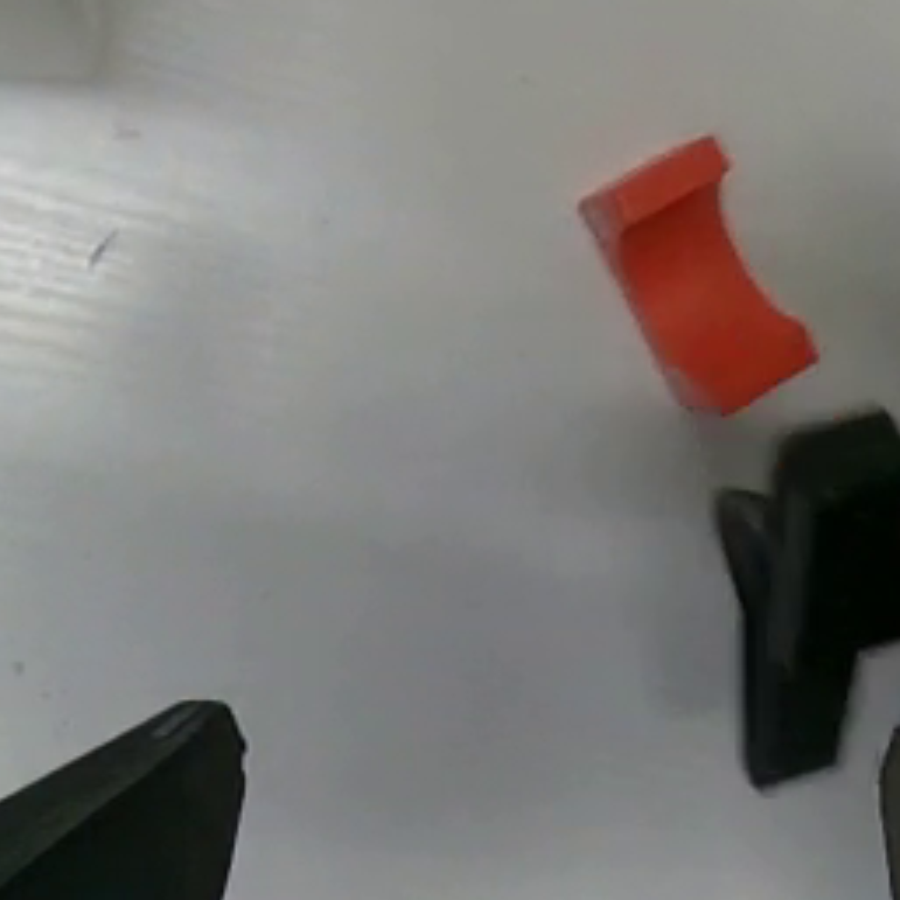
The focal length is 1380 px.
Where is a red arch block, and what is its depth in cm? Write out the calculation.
Pixel: (723, 344)
Opposite edges: (644, 165), (759, 397)
Size in pixels = sqrt((759 - 644)^2 + (397 - 165)^2) = 259 px
Actual size ≈ 6.0 cm
Depth = focal length * actual size / size in pixels = 1380 * 6.0 / 259 = 32.0 cm
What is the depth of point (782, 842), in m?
0.39
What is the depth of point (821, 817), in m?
0.39
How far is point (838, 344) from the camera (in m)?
0.36
